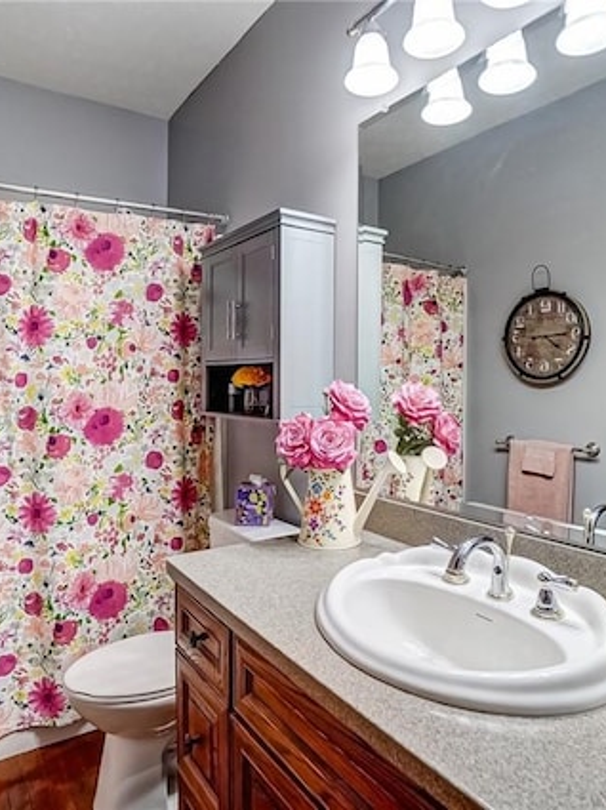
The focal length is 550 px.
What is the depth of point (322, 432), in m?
1.427
